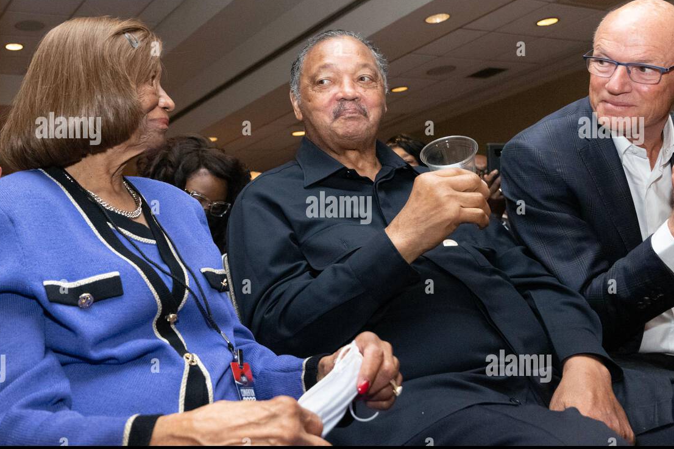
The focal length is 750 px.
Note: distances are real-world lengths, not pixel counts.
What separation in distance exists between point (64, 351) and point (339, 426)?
50 cm

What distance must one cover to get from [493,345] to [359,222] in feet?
1.35

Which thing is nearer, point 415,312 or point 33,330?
point 33,330

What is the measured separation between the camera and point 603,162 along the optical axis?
1.82m

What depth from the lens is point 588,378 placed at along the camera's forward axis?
57.6 inches

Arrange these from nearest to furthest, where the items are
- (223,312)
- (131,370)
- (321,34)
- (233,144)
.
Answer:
(131,370)
(223,312)
(321,34)
(233,144)

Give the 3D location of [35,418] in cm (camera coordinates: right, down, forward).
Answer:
(-40, 26, 100)

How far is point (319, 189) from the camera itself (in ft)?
5.71

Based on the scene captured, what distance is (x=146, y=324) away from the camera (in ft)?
4.07

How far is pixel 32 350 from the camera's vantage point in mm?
1065

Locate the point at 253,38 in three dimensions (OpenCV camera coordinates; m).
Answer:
(-0.88, -1.95, 7.89)

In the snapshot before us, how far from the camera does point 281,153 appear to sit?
39.3 feet

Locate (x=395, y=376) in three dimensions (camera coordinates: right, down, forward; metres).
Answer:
(0.10, 0.25, 1.25)

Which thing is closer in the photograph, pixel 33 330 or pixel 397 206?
pixel 33 330

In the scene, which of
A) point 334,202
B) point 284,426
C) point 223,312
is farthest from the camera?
point 334,202

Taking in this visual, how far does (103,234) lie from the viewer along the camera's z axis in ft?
4.13

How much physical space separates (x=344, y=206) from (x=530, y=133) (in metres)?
0.54

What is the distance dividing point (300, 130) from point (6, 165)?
9.05 m

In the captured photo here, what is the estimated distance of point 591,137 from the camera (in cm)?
186

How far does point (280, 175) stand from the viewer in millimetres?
1773

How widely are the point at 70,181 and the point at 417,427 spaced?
0.74 m

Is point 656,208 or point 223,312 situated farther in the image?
point 656,208

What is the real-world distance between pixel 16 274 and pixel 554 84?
7.92 meters
